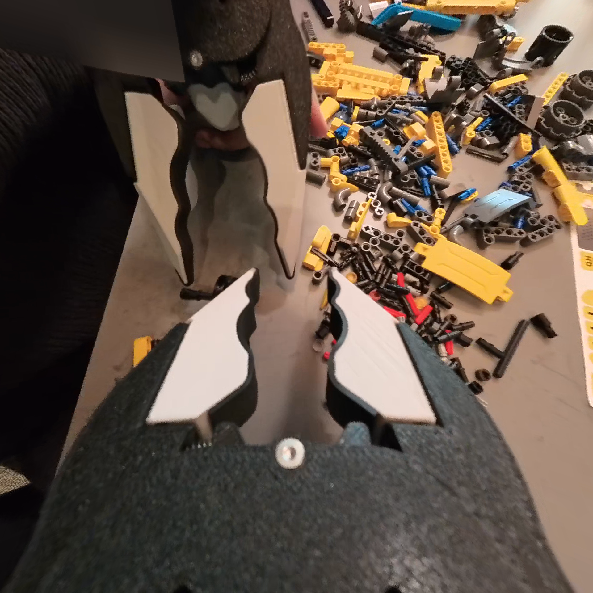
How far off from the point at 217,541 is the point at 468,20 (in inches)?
19.34

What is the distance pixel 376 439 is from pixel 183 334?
6.9 cm

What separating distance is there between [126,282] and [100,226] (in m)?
0.076

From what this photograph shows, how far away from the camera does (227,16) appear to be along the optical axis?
108 millimetres

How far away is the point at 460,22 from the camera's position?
290 mm

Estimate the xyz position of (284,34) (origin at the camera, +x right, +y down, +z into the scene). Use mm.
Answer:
(-5, -120, 114)

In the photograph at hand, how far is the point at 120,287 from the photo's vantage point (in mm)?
179

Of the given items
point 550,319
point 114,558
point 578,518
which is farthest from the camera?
point 550,319

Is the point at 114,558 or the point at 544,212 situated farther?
the point at 544,212

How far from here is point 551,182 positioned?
20.9 cm

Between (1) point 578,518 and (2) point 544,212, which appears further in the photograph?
(2) point 544,212

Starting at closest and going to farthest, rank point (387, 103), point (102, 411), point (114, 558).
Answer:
1. point (114, 558)
2. point (102, 411)
3. point (387, 103)

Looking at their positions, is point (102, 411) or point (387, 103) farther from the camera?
point (387, 103)

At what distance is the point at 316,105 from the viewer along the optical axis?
0.145 meters

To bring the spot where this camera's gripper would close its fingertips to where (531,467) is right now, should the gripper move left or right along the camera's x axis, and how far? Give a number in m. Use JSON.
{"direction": "right", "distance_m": 0.136}

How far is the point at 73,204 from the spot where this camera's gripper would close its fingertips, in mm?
193

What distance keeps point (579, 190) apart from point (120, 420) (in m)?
0.340

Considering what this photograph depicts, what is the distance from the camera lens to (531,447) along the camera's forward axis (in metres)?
0.147

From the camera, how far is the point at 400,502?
45mm

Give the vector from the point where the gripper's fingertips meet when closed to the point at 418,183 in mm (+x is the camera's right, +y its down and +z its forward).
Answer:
(102, -80, 56)

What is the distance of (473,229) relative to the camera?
197 mm

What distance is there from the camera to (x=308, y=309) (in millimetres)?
175

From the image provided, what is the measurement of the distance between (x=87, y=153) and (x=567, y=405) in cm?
39.3

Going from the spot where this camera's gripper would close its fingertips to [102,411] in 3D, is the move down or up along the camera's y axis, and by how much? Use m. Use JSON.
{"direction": "down", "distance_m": 0.044}

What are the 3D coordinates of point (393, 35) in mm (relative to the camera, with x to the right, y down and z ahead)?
(105, -281, 268)

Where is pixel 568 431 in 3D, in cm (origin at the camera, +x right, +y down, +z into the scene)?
(16.4, 8.2, 15.0)

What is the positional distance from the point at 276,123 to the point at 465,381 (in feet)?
0.605
